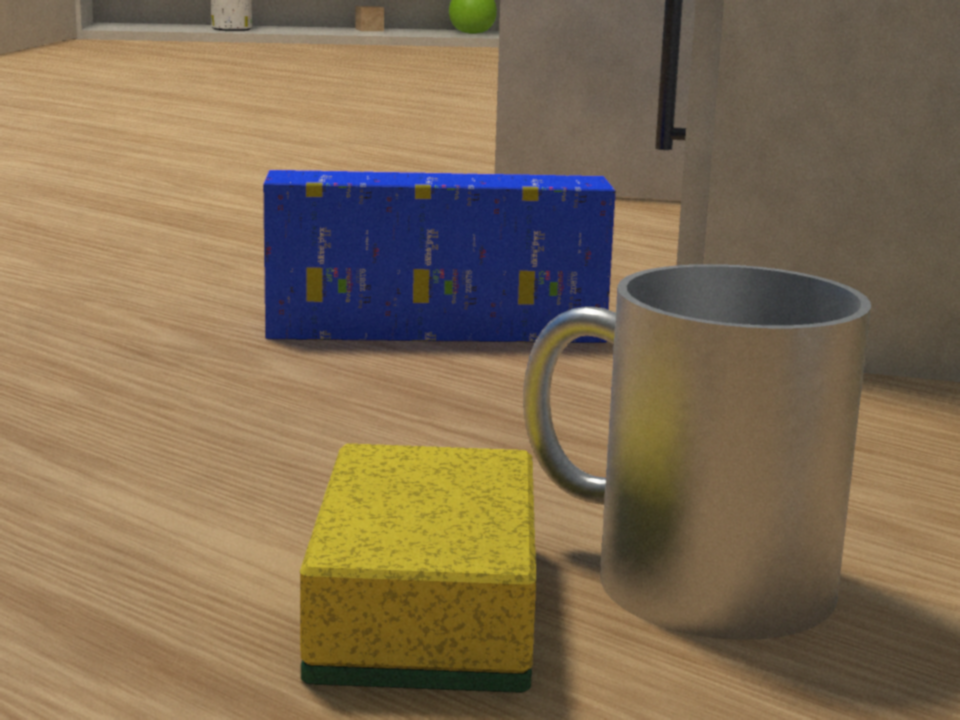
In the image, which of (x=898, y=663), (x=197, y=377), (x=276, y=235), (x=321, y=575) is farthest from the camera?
(x=276, y=235)

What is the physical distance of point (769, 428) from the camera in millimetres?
443

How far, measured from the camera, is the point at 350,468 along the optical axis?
493mm

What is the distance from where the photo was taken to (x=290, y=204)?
0.745m

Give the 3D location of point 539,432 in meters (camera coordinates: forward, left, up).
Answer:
(0.517, -0.021, -0.026)

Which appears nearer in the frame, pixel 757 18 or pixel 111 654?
pixel 111 654

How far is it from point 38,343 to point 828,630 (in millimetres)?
447

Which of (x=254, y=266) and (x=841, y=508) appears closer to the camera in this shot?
(x=841, y=508)

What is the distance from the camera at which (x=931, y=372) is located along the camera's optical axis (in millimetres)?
734

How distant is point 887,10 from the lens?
2.267ft

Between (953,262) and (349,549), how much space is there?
408 mm

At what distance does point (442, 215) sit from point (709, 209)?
136mm

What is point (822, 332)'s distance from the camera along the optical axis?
43.9 cm

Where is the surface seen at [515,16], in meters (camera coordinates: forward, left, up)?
(1.140, -0.028, 0.269)

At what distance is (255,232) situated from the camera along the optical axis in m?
1.012

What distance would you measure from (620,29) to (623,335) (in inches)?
27.98

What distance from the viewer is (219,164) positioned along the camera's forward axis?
1.267 m
